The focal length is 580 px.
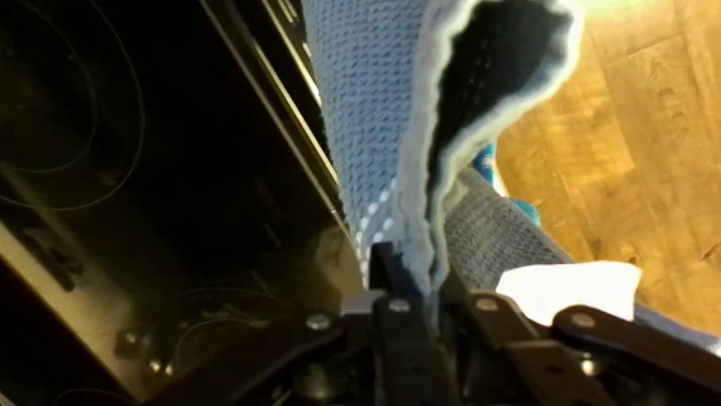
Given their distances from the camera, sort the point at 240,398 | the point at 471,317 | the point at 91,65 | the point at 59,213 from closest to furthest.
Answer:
the point at 240,398
the point at 471,317
the point at 91,65
the point at 59,213

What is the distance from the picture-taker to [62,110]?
0.43 metres

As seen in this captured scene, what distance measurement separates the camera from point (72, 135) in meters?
0.45

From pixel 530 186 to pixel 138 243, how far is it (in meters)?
1.17

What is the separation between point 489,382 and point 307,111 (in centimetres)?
35.1

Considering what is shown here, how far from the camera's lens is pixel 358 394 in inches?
4.86

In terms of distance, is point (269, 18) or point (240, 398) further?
point (269, 18)

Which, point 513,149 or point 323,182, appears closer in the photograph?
point 323,182

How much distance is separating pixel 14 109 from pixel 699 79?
1375 millimetres

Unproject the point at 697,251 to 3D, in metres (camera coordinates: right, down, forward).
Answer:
(0.877, 0.130, 1.606)

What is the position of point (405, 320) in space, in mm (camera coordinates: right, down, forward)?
(9, 25, 124)

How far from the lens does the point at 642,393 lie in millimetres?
115

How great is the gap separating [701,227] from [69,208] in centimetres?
155.0

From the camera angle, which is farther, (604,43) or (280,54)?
(604,43)

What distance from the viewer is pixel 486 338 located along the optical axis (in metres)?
0.12

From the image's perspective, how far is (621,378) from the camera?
117mm

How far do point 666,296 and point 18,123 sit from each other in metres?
1.70

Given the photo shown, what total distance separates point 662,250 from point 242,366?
1.70 metres

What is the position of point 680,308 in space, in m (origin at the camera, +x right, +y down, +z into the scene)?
(0.894, 0.298, 1.713)

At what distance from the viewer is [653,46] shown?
4.319 ft

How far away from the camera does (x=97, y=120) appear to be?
0.44 metres

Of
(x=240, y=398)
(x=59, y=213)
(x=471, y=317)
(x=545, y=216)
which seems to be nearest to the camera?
(x=240, y=398)

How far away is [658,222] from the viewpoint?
1550 millimetres
